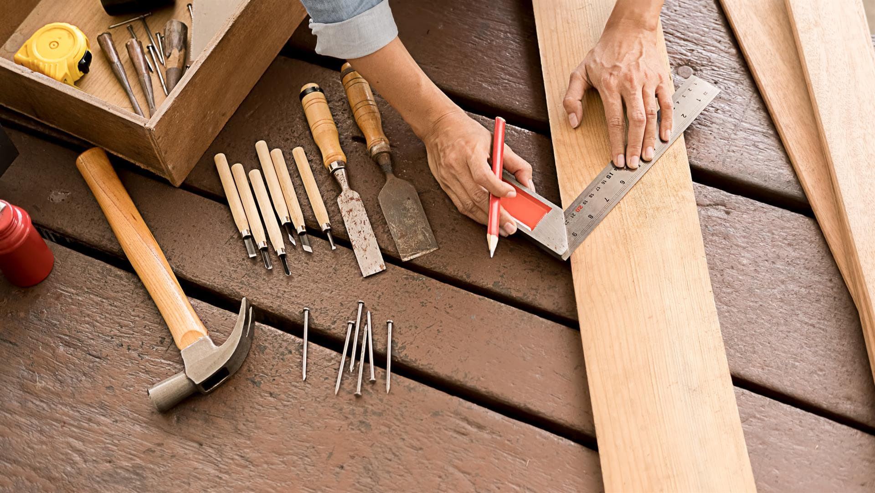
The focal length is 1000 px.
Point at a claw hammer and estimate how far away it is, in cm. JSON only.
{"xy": [165, 292], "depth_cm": 105.4}
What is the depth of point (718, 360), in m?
1.020
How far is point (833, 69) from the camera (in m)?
1.156
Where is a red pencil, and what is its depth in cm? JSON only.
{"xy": [493, 199], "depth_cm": 105.8}
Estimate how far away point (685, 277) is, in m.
1.055
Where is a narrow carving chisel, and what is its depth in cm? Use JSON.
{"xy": [275, 188], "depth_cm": 111.6}
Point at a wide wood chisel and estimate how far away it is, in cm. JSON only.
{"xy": [394, 186], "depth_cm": 111.6}
